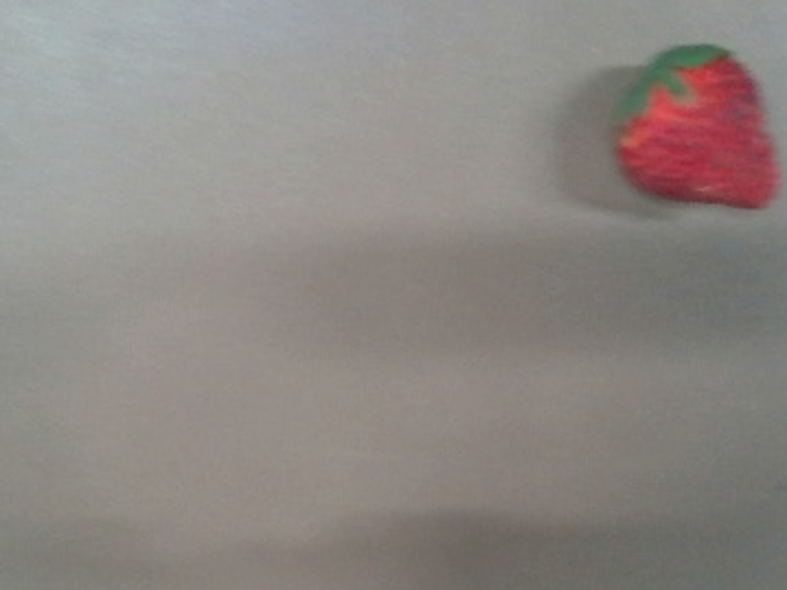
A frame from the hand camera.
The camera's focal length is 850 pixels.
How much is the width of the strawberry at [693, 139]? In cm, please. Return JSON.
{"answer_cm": 3.0}
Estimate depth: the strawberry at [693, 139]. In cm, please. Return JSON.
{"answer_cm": 18.0}
